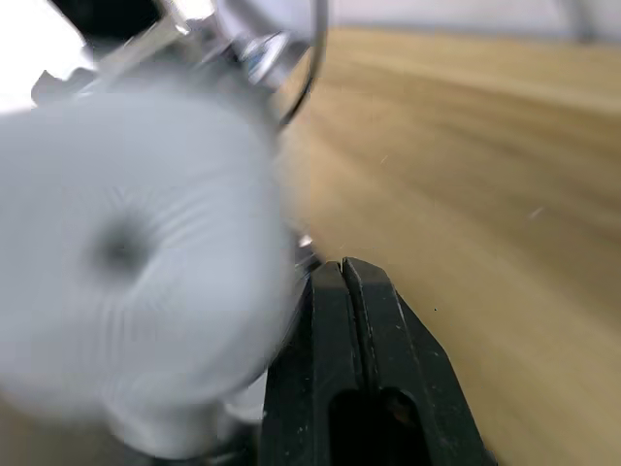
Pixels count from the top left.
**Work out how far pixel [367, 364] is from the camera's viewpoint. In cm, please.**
6.1 cm

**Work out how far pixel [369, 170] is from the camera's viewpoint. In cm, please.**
47.2 cm

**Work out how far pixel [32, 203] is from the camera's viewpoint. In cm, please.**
6.6 cm

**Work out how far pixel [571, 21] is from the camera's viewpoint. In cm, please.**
32.9 cm

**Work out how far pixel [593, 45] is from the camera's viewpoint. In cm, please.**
33.4 cm

